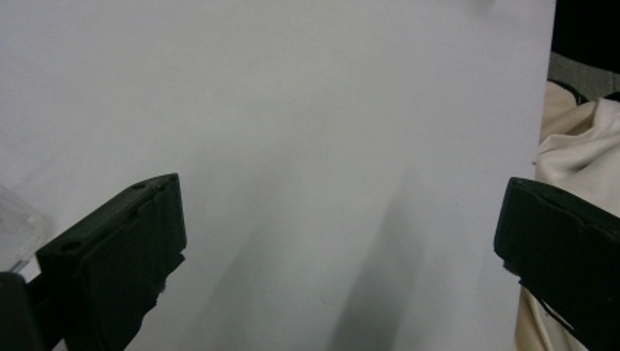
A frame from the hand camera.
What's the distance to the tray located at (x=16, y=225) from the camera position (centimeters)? The depth is 11.5 centimeters.
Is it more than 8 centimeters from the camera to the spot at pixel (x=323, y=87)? yes
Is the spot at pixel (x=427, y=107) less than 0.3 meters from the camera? yes
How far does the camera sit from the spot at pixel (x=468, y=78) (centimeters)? 20.5 centimeters or so.
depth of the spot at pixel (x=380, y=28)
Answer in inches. Its depth is about 8.5 inches.
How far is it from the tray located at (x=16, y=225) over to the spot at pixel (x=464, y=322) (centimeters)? Approximately 17.4 centimeters.
